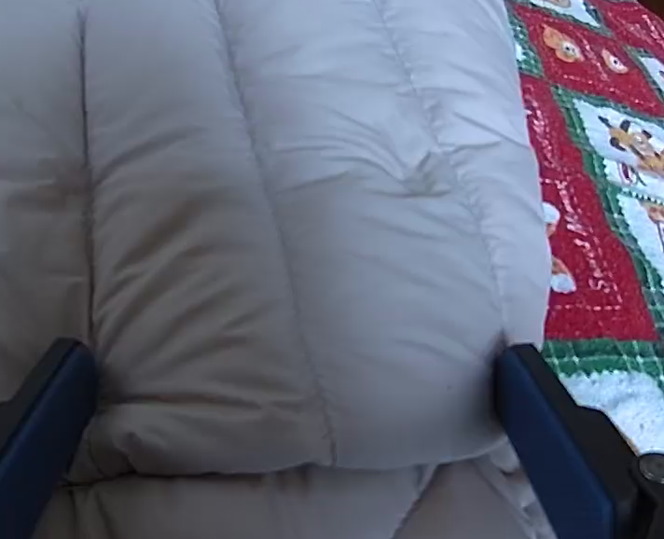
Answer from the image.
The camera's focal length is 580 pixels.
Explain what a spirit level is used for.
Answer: A spirit level is used to check whether a surface is perfectly horizontal or vertical.
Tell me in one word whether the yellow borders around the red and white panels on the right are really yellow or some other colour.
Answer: Green
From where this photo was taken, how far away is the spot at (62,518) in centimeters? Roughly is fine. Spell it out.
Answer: nine centimetres
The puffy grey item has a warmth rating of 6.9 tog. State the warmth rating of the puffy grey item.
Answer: The puffy grey item has a warmth rating of 6.9 tog.
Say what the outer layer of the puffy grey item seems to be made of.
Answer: It seems to be made of a smooth synthetic fabric, such as nylon or polyester.
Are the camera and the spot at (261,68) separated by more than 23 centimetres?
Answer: no
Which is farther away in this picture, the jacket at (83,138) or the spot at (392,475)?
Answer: the jacket at (83,138)
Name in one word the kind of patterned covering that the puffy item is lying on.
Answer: Quilt
